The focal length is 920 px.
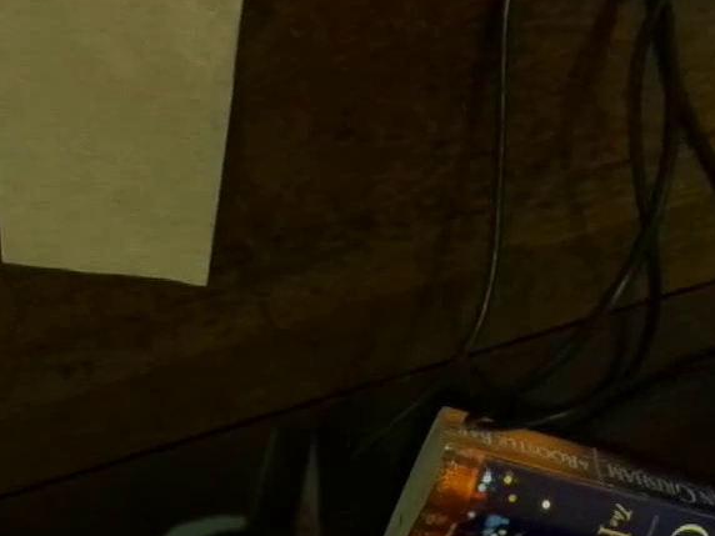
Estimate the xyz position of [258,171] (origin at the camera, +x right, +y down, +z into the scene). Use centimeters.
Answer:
(-4.1, -3.9, 38.4)

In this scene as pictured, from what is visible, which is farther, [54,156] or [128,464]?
[128,464]

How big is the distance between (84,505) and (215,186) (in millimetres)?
181

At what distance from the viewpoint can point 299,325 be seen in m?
0.410

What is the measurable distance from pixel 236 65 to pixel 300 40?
2.7 centimetres

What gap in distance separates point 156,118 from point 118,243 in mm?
58

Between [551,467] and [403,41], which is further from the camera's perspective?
[551,467]

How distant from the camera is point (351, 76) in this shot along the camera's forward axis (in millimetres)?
368

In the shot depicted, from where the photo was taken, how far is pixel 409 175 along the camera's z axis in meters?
0.382

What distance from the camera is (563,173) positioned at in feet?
1.245

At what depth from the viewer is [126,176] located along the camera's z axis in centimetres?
38.5

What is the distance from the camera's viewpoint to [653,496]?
41.3 centimetres

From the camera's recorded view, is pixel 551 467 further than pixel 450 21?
Yes

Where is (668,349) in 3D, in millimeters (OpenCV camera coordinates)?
(141, 37, 410)

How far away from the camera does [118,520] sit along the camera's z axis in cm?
45.4

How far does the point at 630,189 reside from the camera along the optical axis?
0.381 metres

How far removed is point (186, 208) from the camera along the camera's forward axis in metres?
0.389

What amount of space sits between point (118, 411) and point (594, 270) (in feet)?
0.746

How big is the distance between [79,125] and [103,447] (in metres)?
0.155

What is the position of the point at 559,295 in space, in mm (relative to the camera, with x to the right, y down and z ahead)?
(89, 12, 400)

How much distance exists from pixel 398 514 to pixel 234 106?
0.204 meters
